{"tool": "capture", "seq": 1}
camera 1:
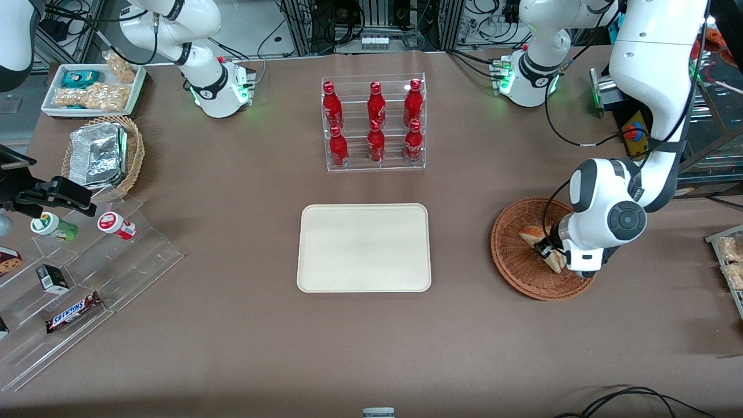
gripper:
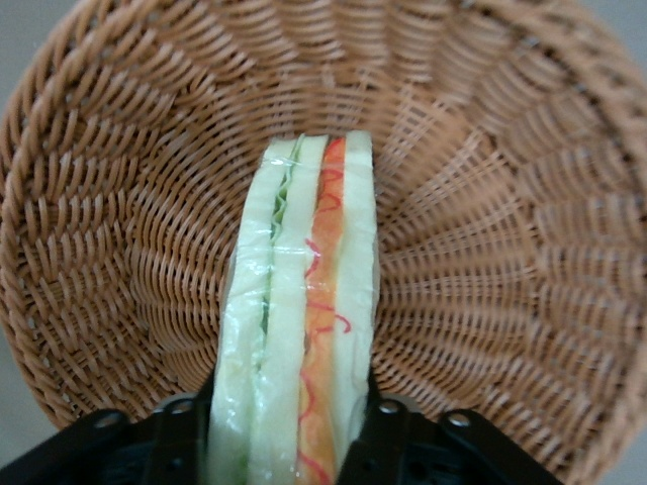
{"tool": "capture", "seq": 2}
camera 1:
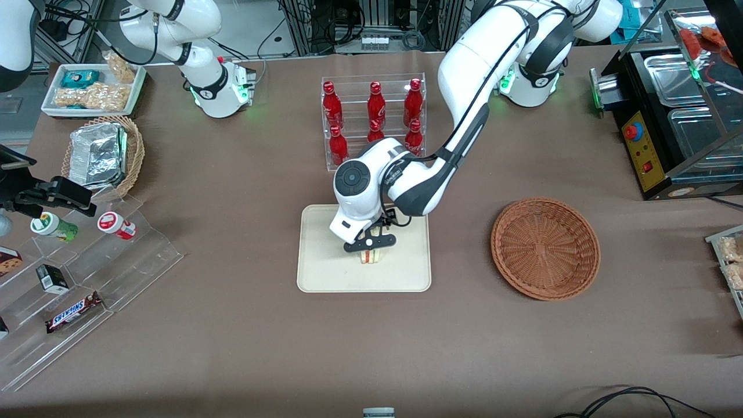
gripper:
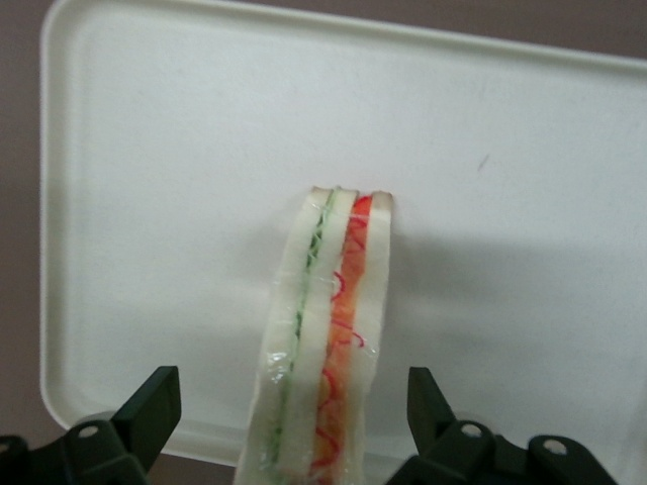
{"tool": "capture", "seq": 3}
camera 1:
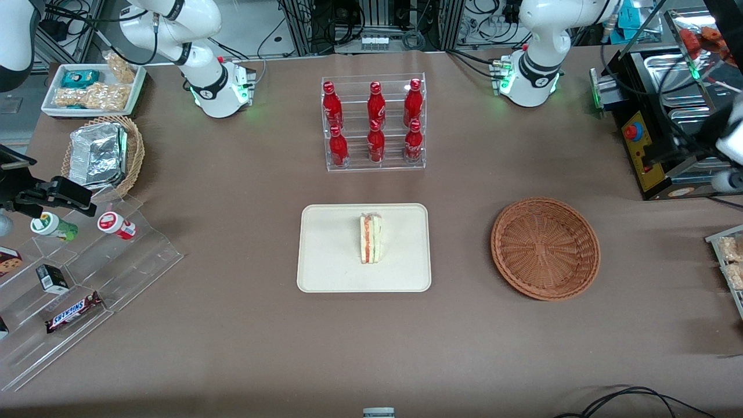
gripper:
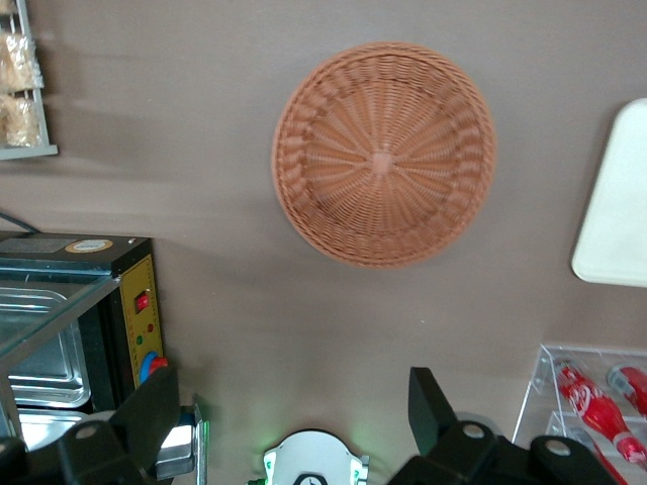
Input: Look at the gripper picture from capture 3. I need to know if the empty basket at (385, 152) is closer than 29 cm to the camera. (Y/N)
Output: N
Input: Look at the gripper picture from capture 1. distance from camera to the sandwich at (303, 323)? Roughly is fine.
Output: 12 cm
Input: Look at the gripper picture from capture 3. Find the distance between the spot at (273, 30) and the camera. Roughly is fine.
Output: 52 cm
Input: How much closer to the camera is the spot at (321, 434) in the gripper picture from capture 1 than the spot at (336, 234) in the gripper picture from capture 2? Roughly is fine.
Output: 8 cm
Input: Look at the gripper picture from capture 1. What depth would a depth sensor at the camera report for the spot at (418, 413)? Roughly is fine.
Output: 12 cm
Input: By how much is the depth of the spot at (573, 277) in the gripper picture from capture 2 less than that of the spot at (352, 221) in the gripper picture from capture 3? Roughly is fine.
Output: 37 cm
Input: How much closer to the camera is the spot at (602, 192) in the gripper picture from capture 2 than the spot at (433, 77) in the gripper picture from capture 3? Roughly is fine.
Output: 29 cm
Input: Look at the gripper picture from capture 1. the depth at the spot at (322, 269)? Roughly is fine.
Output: 12 cm
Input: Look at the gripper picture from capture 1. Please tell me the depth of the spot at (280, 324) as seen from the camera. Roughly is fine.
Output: 12 cm
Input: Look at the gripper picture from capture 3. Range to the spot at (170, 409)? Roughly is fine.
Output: 14 cm
